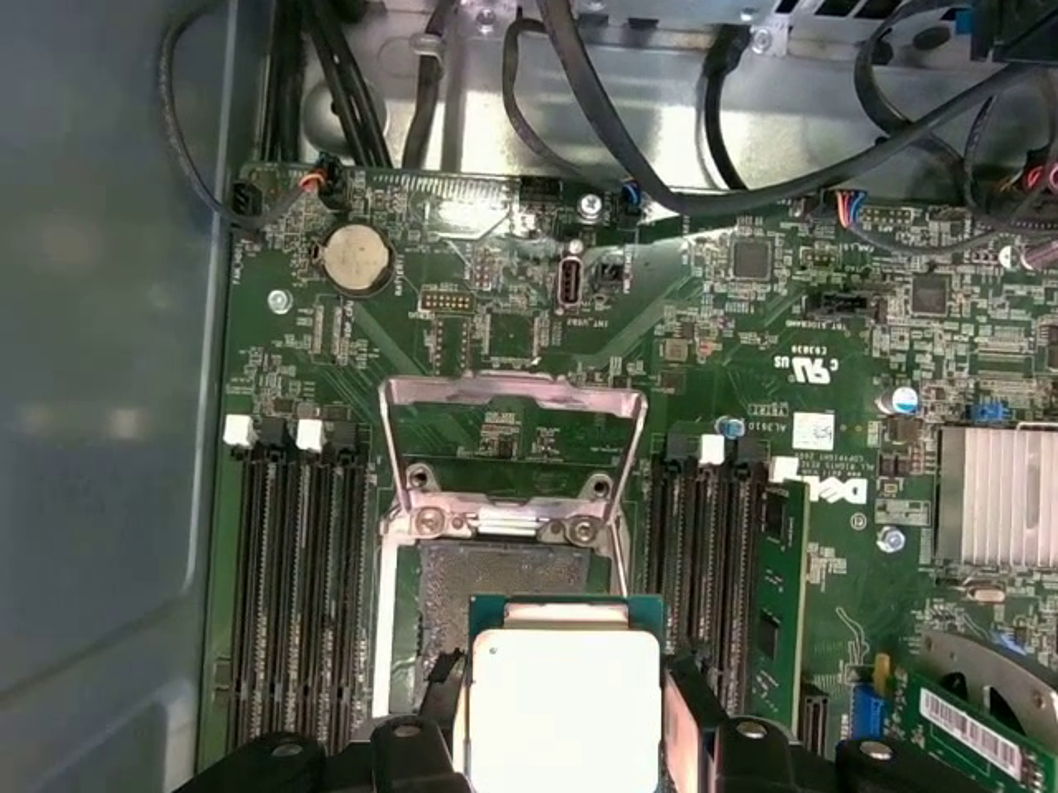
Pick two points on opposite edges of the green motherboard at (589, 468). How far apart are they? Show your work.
True size ≈ 22.6 cm
Endpoints: (219, 468), (939, 468)
Size in the image = 939 - 219 = 720 px
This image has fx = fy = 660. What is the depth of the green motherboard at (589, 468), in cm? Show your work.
Distance from the camera = focal length · true size / size in the image = 660 · 22.6 / 720 = 20.7 cm
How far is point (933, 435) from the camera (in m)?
0.21
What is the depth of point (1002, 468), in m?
0.20
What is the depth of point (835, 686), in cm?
20.5
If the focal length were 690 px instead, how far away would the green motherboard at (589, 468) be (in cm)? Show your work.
Distance from the camera = focal length · true size / size in the image = 690 · 22.6 / 720 = 21.7 cm
